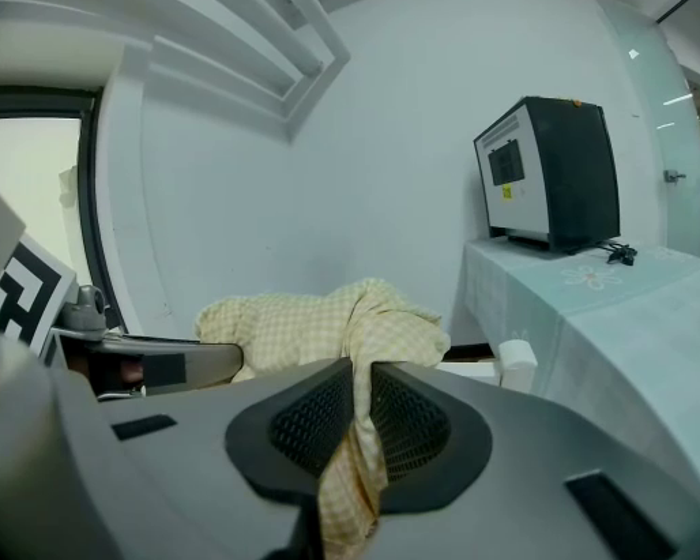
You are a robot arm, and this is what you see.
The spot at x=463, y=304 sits 43.3 inches from the camera.
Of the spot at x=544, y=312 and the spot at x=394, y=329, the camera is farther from the spot at x=544, y=312.
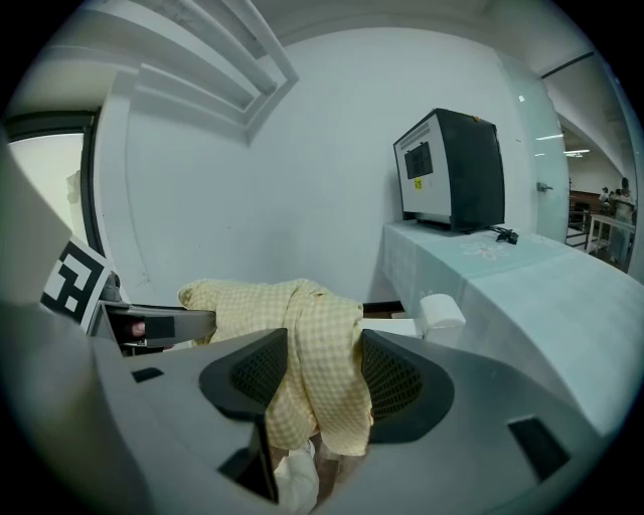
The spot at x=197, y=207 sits 25.7 inches from the camera.
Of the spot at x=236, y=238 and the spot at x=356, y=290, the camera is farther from the spot at x=356, y=290.
